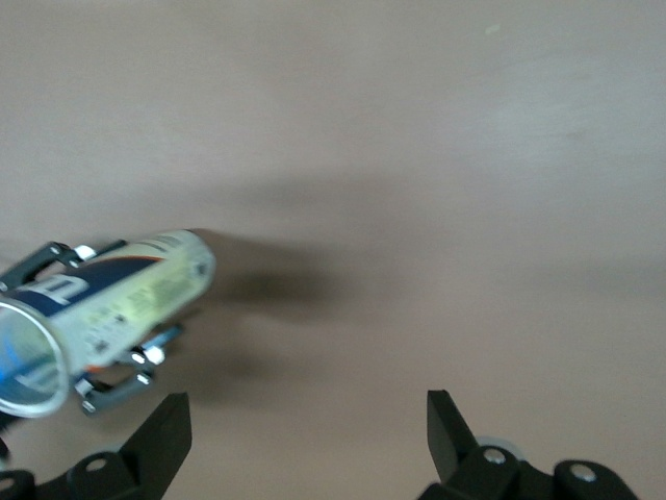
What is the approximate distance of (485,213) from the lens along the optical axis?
1.200ft

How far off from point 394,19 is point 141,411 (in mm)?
510

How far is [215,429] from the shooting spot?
1.556ft

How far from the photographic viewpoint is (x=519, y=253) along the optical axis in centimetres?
36.8

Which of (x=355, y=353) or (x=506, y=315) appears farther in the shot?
(x=355, y=353)

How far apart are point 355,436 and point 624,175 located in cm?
36.5

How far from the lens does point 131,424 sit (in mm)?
495

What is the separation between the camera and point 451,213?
0.372 m

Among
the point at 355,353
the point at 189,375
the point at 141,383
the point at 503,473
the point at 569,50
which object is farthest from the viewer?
the point at 189,375

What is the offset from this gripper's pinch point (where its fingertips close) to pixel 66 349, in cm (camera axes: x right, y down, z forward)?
(-14.7, -0.3, 6.9)

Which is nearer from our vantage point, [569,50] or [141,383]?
[569,50]

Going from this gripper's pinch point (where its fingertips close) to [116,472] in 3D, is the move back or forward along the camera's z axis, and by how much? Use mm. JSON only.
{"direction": "back", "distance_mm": 63}

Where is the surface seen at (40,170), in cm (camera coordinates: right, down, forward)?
(-32.6, -9.0, 44.0)

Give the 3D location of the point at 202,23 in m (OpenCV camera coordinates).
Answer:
(-0.125, -0.214, 0.374)

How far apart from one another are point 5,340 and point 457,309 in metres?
0.351

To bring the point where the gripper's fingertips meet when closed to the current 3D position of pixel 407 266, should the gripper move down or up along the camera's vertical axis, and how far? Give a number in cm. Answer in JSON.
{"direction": "up", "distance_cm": 4.6}

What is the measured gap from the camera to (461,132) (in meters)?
0.355

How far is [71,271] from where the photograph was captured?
0.923 feet

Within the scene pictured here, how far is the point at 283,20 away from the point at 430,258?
0.842 ft

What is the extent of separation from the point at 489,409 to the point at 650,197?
0.244m

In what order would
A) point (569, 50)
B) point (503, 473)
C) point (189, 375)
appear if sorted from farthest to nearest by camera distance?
point (189, 375)
point (569, 50)
point (503, 473)

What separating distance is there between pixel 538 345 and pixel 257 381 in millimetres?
294

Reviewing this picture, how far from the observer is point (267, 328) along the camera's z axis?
0.432 m

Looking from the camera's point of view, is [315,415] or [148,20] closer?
[148,20]

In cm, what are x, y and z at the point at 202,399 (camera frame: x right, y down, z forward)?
(-15.5, 17.2, 46.7)

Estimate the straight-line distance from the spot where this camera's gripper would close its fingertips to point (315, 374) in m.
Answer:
0.280

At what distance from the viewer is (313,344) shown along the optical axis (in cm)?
42.7
